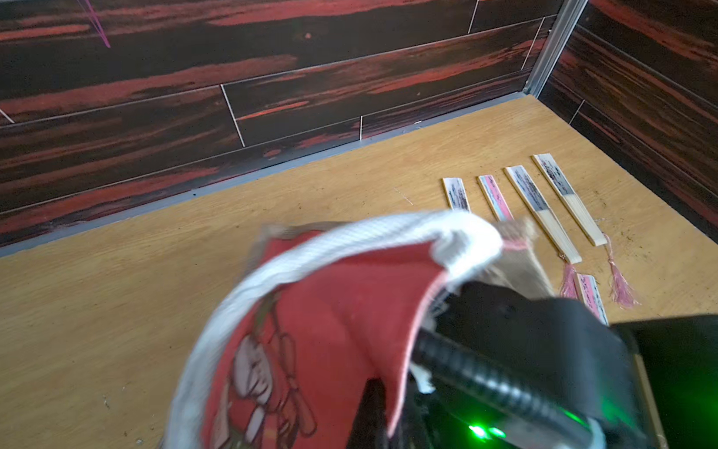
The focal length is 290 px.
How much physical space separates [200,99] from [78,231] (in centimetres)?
26.7

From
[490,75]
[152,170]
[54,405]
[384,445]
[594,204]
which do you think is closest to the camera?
[384,445]

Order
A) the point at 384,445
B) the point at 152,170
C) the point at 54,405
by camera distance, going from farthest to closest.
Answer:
the point at 152,170
the point at 54,405
the point at 384,445

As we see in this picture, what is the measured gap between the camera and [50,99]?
36.7 centimetres

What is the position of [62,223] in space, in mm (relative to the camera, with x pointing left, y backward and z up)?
(445, -483, 1)

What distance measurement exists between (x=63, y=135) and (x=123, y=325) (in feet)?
0.764

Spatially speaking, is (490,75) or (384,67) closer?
(384,67)

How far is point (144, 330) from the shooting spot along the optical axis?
0.391 m

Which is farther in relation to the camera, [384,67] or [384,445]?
[384,67]

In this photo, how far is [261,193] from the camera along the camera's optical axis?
1.694 feet

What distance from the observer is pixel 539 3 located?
1.858 feet

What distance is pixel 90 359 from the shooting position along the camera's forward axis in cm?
37.2

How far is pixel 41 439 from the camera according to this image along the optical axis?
12.98 inches

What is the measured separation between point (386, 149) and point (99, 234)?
0.480 meters

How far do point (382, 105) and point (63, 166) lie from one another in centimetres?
48.8

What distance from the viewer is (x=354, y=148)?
59.0cm

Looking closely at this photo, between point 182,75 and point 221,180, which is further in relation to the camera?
point 221,180

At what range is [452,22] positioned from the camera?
1.675 feet

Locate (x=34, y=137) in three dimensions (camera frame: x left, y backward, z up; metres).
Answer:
(0.387, -0.388, 0.097)

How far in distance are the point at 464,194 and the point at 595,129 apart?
1.324ft

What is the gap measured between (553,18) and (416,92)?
350mm

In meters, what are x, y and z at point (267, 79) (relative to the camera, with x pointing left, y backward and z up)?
(0.132, -0.448, 0.200)

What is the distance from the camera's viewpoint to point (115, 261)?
0.442 meters
